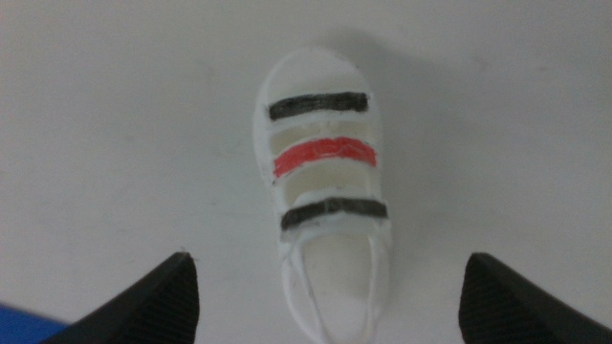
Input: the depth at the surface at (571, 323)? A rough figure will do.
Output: Estimated at 8 cm.
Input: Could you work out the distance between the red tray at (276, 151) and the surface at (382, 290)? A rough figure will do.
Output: The camera can't see the red tray from here.
